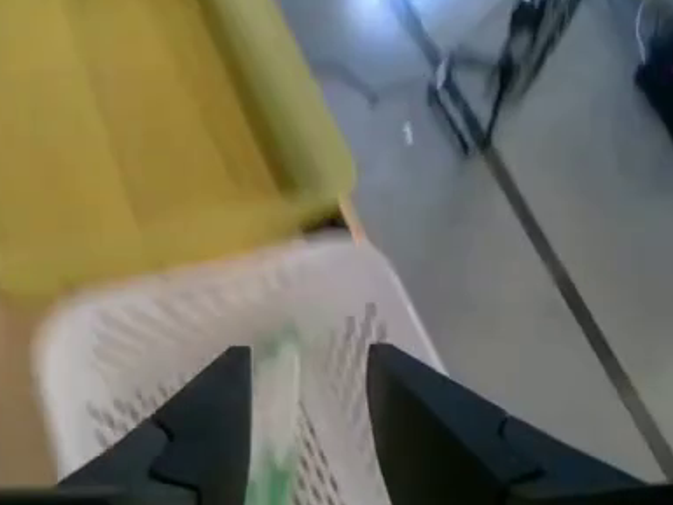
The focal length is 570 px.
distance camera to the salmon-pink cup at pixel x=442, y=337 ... salmon-pink cup not visible
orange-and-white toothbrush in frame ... no
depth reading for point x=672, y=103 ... 2.5 metres
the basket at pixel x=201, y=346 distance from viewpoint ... 0.3 metres
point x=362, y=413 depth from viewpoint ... 0.3 metres
